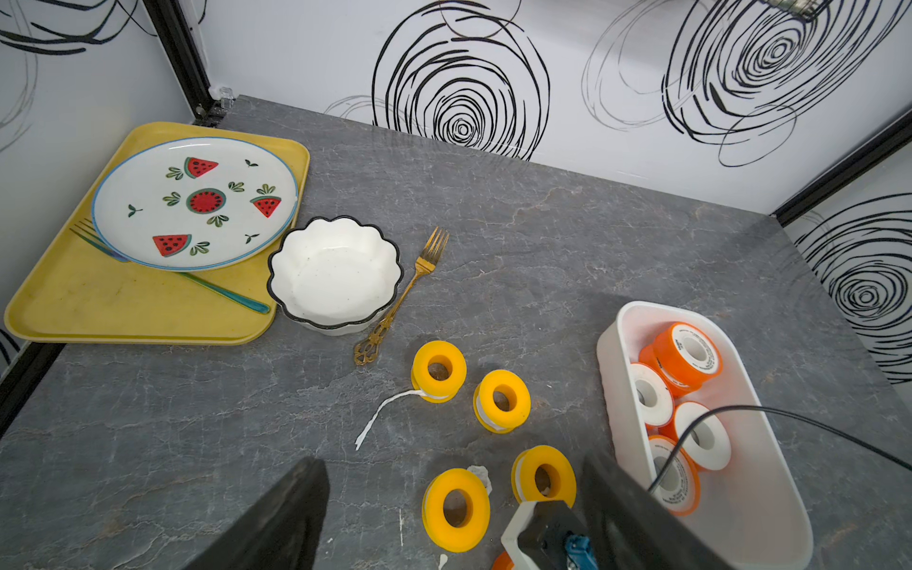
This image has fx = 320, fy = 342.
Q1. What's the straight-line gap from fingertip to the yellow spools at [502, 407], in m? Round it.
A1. 0.28m

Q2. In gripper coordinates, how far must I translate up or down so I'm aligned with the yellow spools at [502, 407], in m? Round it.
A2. down 0.19m

